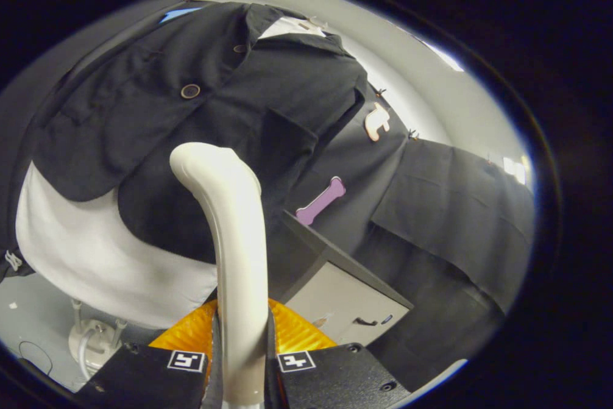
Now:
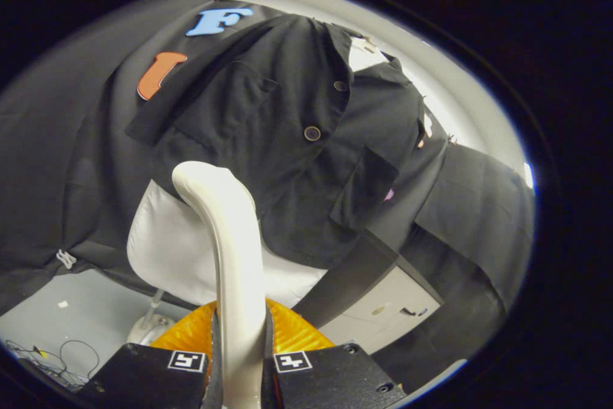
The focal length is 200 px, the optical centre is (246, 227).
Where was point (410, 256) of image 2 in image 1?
[367, 259]
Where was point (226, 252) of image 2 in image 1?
moved
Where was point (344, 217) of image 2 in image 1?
hidden
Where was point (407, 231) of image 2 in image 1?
[364, 231]
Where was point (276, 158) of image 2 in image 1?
[138, 121]
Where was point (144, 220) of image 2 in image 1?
[32, 205]
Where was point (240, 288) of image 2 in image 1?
moved
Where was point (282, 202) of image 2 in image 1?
[141, 171]
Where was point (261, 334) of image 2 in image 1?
on the gripper
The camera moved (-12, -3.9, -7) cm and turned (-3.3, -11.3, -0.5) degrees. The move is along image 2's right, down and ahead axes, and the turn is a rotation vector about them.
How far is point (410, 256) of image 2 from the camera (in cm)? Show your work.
Match in image 1: (367, 259)
Lens distortion: too large to triangulate
Depth ≈ 85.4 cm
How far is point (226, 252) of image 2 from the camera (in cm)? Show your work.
Match in image 1: it moved, so can't triangulate
Depth ≈ 12.1 cm
